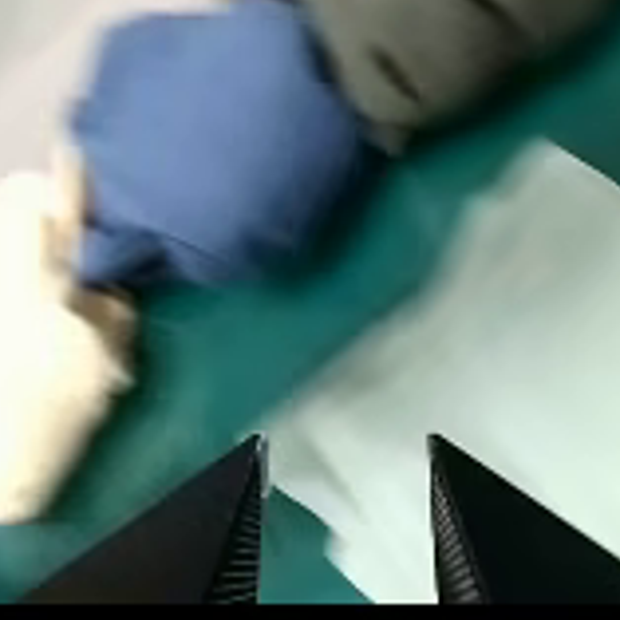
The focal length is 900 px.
Which is the far one, the spot at pixel (404, 73) or the spot at pixel (238, 467)?
Of the pair the spot at pixel (404, 73) and the spot at pixel (238, 467), the one farther out is the spot at pixel (404, 73).
What's the z-distance of the spot at pixel (546, 45) from the camera?
The spot at pixel (546, 45) is at a depth of 16.7 inches.
the depth at the spot at pixel (219, 373)?
Along the camera's viewing axis, the spot at pixel (219, 373) is 19.1 inches out.
Tell me how far into the scene the spot at pixel (464, 112) sits, measured from the camera.
The spot at pixel (464, 112) appears at a camera distance of 17.6 inches.
Next, the distance between the spot at pixel (365, 306) and the spot at pixel (274, 104).
The Euclidean distance from the spot at pixel (365, 306) to the spot at pixel (274, 104) measures 4.1 inches.
From this vantage point, how far off is the spot at pixel (274, 104)?
The picture puts the spot at pixel (274, 104) at a depth of 16.2 inches.
